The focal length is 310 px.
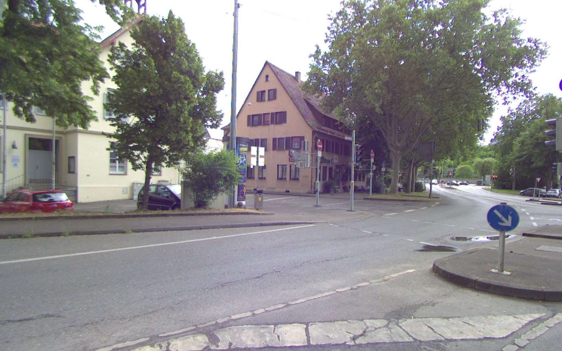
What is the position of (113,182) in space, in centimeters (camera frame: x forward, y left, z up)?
(2197, 1200, -52)

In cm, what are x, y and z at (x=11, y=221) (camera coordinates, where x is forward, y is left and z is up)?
(807, 712, -116)

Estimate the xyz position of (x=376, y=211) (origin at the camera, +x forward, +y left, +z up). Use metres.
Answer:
(15.71, -4.84, -1.76)

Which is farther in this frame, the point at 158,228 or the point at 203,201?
the point at 203,201

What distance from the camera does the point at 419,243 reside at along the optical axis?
25.6ft

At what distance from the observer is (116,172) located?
2213cm

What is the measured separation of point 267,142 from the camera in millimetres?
35313

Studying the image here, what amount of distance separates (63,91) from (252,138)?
80.4 feet

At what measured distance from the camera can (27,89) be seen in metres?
11.9

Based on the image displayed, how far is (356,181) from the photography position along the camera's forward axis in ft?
147

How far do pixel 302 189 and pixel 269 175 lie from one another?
443 cm

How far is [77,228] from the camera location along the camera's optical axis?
753cm

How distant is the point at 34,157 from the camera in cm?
2116

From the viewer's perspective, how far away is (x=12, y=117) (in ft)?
64.1

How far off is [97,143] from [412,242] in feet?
69.0

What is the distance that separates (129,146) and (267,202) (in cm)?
1089

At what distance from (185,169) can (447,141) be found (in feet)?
129

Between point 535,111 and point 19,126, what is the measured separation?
3670 inches

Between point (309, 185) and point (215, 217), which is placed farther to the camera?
point (309, 185)

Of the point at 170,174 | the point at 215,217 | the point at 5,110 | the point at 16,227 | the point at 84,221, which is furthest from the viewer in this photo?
the point at 170,174

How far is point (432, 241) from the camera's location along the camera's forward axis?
799cm

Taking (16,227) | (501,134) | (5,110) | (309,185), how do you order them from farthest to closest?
(501,134), (309,185), (5,110), (16,227)

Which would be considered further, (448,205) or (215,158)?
(448,205)
